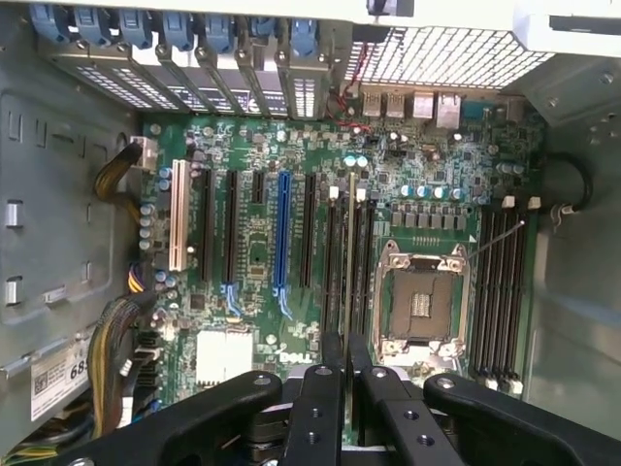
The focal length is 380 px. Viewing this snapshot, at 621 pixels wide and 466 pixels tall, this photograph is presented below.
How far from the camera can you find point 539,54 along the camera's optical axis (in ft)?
0.667

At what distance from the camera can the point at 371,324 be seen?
12.23 inches

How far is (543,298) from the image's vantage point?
30.4 centimetres

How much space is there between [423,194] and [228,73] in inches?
6.66

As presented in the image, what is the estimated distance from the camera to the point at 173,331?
1.016 ft

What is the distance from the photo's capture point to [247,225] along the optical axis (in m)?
0.305

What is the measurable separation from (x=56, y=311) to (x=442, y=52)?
0.867ft

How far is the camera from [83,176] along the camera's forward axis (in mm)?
239

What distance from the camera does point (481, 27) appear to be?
0.526ft

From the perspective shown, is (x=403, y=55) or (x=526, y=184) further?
(x=526, y=184)

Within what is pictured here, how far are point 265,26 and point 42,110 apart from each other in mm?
125

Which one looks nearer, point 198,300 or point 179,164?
point 179,164

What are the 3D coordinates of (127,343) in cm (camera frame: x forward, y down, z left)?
(30.4, 8.5, 14.6)

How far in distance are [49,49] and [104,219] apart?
11.3cm

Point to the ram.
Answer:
(349, 252)

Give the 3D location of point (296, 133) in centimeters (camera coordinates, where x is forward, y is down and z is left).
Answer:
(30.2, -8.2, 1.0)

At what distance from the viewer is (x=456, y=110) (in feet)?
0.895

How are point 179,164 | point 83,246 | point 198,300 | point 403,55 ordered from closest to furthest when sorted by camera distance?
1. point 403,55
2. point 83,246
3. point 179,164
4. point 198,300
